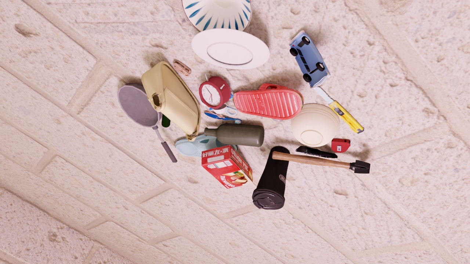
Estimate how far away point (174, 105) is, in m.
1.02
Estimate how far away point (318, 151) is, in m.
1.08
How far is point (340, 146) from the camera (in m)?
1.07
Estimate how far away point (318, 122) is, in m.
0.99
